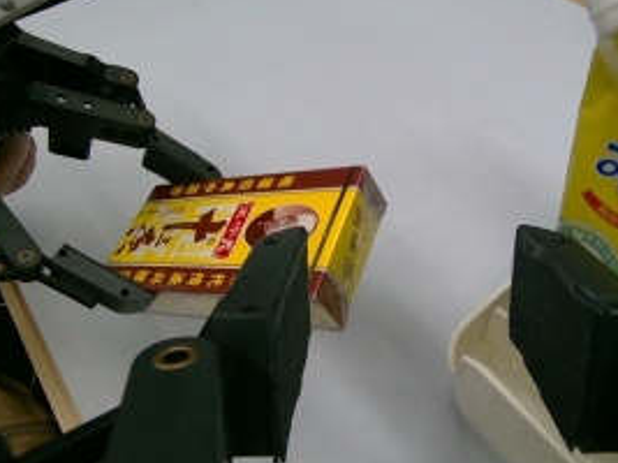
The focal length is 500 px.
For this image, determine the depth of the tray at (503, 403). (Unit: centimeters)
18 centimeters
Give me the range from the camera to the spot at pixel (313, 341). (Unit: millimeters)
293 millimeters
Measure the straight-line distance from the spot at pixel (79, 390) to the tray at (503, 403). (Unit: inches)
9 inches
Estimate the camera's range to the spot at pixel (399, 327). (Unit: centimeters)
29 centimeters
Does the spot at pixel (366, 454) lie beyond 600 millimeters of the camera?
Nope
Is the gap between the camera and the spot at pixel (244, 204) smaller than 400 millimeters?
Yep
